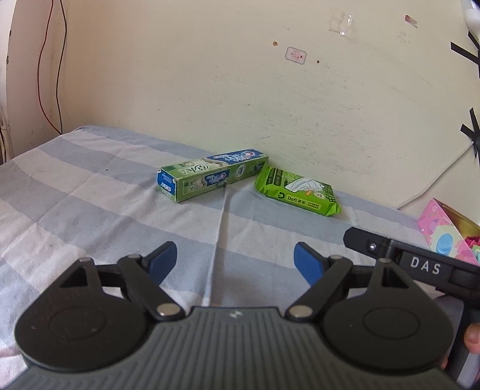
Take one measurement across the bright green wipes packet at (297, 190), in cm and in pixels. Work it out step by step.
Actual size ≈ 12.8 cm
Edge pixels: (257, 177), (338, 204)
Apparent size = √((338 - 257)² + (204 - 177)²) = 85 px
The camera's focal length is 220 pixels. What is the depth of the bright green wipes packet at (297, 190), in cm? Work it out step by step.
Depth = focal length × actual size / apparent size = 220 × 12.8 / 85 = 33.1 cm
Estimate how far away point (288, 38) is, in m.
0.297
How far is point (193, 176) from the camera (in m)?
0.264
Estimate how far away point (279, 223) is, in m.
0.271
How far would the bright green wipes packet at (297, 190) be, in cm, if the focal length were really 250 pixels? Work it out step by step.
Depth = focal length × actual size / apparent size = 250 × 12.8 / 85 = 37.6 cm
